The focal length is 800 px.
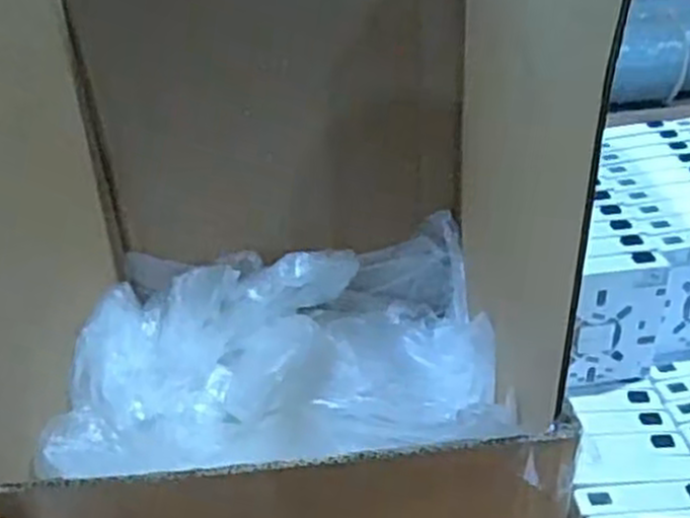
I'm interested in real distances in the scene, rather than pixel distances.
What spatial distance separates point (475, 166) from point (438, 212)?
0.059m

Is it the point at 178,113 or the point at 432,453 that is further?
the point at 178,113

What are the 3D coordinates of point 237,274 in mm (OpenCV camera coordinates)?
(-83, 13, 623)

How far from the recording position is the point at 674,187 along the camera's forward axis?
1.895ft

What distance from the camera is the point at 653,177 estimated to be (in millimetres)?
591

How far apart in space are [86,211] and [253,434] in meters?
0.200

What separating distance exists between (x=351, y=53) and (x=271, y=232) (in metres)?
0.156

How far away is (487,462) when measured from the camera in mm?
389

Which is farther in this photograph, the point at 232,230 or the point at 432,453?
the point at 232,230

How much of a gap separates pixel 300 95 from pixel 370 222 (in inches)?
4.65

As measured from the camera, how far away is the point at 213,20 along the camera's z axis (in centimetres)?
57.5

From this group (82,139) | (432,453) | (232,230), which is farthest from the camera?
(232,230)

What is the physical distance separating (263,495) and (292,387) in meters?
0.165

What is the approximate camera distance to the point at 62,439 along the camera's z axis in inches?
17.39

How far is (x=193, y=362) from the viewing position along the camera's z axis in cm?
58.3

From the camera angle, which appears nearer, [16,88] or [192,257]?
[16,88]

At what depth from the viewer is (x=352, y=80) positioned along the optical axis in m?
0.600

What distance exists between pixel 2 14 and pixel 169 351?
25.0 centimetres

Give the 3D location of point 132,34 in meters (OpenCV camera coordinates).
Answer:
(-0.145, -0.151, 0.564)

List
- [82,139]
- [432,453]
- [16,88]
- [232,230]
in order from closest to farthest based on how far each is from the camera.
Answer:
[432,453]
[16,88]
[82,139]
[232,230]

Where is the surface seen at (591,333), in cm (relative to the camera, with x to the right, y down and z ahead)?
(15.9, 4.8, 50.8)

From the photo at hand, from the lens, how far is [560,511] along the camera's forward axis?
415 millimetres

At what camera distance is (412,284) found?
68.6cm
